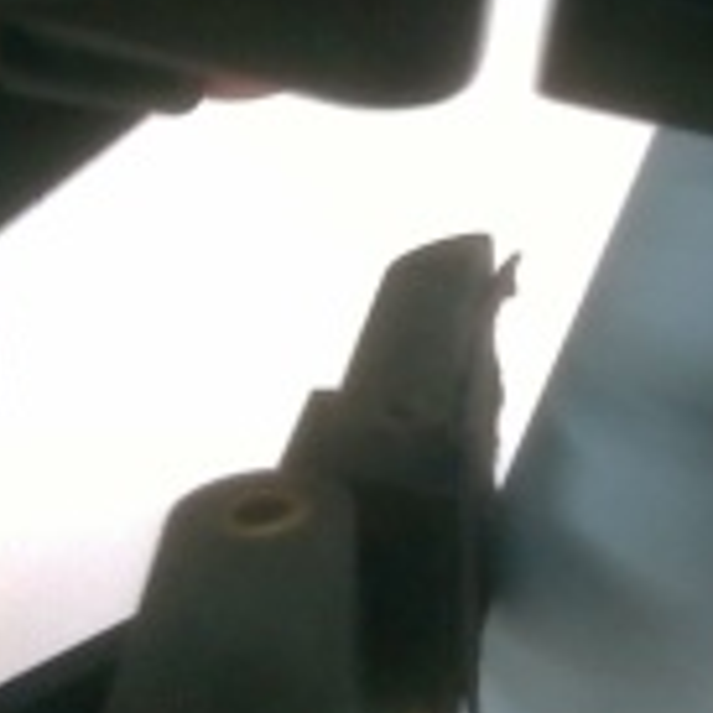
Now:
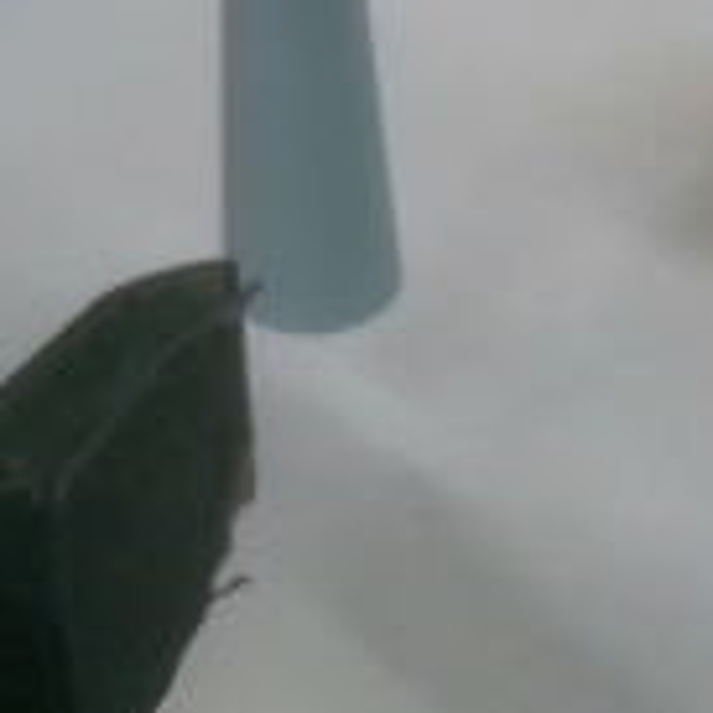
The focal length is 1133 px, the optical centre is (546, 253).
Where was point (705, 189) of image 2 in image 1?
out of view
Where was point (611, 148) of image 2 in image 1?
out of view
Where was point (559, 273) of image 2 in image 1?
out of view
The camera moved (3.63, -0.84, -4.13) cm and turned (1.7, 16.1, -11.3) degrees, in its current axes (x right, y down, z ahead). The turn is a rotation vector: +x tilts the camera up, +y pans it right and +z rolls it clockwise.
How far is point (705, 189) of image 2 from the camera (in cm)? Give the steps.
In image 1: out of view, so can't triangulate
Depth by eye ≈ 27.6 cm
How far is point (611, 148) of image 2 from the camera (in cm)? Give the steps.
In image 1: out of view, so can't triangulate
Depth by eye ≈ 29.5 cm
